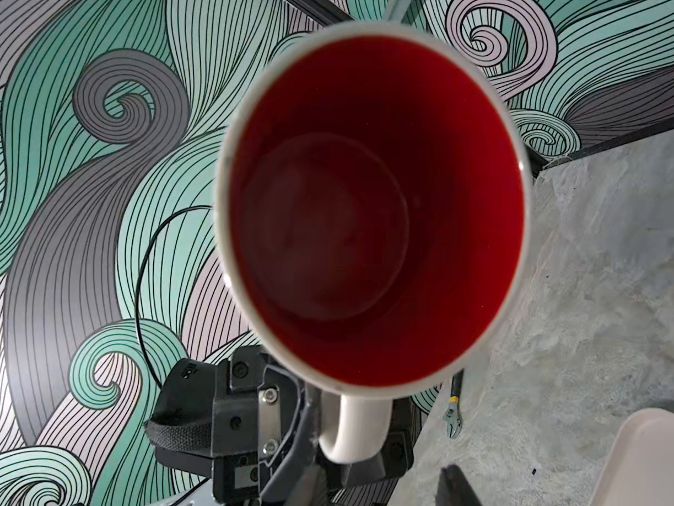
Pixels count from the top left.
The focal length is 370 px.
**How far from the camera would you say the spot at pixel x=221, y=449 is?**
184 mm

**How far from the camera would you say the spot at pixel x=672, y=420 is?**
291 mm

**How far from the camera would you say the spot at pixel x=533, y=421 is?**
442 mm

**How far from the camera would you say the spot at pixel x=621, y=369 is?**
363 mm

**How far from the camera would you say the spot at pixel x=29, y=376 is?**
665 mm

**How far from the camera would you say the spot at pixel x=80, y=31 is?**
668 mm

